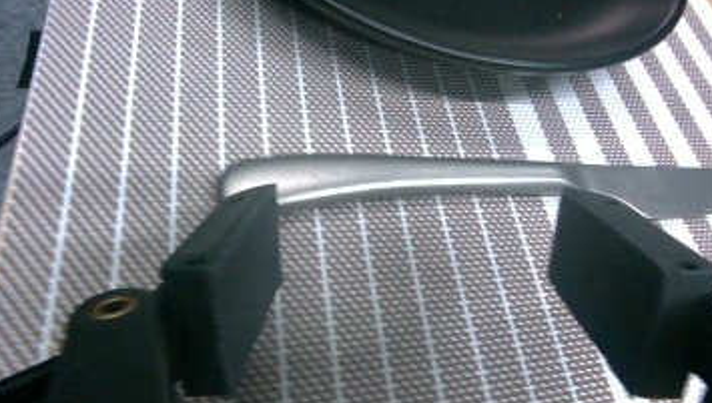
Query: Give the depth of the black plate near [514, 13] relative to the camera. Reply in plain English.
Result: Approximately 0.172 m.
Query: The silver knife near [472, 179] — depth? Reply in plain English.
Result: The depth is 0.140 m.
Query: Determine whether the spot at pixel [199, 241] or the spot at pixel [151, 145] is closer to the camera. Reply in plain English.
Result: The spot at pixel [199, 241] is the nearer one.
